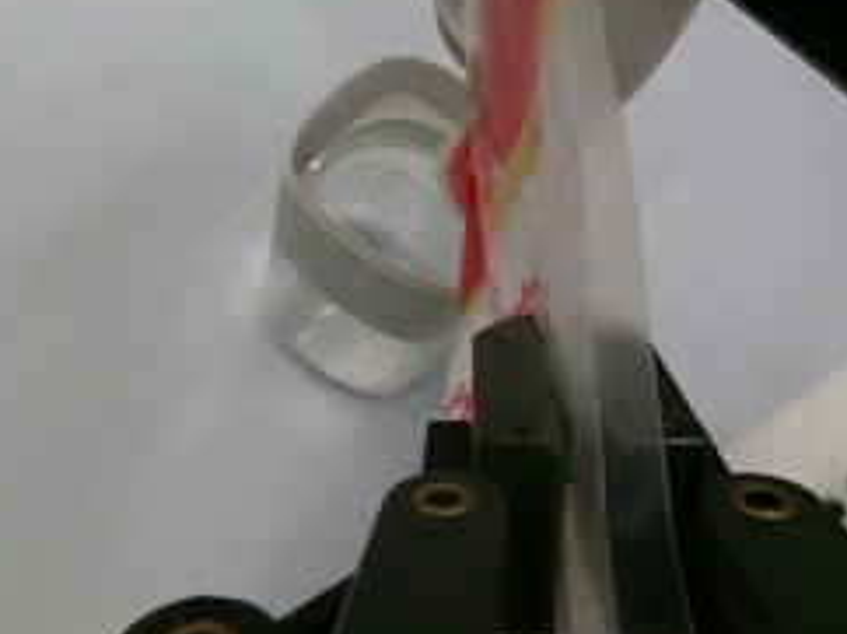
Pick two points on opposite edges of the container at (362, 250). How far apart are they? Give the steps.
Physical span ≈ 11.8 cm
Opposite edges: (357, 394), (368, 68)
Span in the image = √((368 - 357)² + (394 - 68)²) = 326 px
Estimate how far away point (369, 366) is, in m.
0.273
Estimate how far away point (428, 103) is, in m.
0.253
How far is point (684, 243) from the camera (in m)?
0.384
